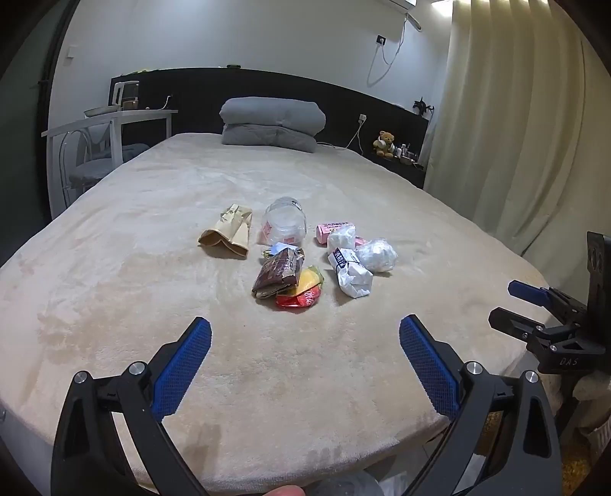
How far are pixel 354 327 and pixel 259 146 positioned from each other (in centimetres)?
134.9

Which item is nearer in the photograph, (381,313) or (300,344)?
(300,344)

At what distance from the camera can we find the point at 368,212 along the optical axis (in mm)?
583

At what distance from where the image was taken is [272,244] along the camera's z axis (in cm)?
37.3

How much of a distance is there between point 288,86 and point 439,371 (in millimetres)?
2045

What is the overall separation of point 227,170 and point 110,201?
0.41 meters

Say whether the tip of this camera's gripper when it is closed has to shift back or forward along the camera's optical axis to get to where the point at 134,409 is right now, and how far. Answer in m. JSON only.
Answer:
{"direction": "back", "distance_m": 0.089}

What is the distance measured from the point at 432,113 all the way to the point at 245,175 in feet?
7.61

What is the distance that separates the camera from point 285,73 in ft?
4.94

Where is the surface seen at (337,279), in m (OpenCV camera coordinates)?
(0.041, 0.033, 0.320)

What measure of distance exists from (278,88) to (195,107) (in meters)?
0.68

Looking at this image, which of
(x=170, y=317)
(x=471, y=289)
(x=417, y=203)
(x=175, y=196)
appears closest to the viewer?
(x=170, y=317)

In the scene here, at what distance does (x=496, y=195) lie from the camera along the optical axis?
1169 mm

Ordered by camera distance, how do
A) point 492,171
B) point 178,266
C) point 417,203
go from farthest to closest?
point 492,171
point 417,203
point 178,266

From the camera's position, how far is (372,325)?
262 millimetres

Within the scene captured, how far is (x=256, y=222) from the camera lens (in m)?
0.42

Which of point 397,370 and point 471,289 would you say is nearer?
point 397,370

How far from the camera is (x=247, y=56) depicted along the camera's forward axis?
1.35 metres

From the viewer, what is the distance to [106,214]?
1.132 feet

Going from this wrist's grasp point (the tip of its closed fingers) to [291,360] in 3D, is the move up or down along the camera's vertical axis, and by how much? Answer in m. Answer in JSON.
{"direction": "down", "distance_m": 0.068}

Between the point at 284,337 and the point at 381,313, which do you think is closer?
the point at 284,337

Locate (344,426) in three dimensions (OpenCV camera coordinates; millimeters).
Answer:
(35, 160, 175)

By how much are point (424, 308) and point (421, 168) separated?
84.49 inches

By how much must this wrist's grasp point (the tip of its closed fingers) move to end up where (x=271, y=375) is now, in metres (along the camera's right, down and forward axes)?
(-0.033, 0.077, 0.067)

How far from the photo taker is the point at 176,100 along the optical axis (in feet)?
4.46

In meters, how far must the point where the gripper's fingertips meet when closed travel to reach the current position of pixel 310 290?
0.14

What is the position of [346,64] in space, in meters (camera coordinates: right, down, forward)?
(0.354, -1.680, 1.558)
